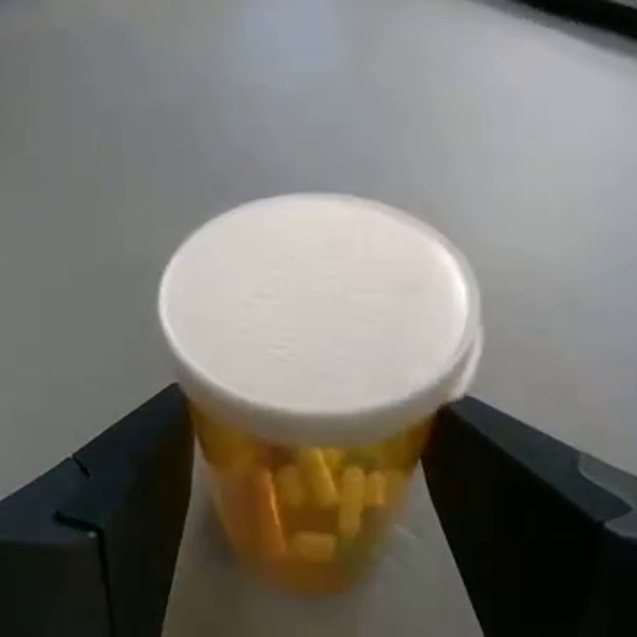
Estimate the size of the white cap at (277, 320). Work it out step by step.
Real size ~ 4.1 cm
Edges: (161, 320), (478, 320)
Apparent size = 478 - 161 = 317 px
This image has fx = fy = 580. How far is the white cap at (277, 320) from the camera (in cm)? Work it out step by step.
Depth = focal length * real size / apparent size = 580 * 4.1 / 317 = 7.5 cm
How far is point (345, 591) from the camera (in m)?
0.114
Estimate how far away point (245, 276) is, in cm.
7.9
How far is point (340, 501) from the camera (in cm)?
8.3
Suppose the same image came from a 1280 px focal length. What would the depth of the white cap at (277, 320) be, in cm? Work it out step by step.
Depth = focal length * real size / apparent size = 1280 * 4.1 / 317 = 16.6 cm
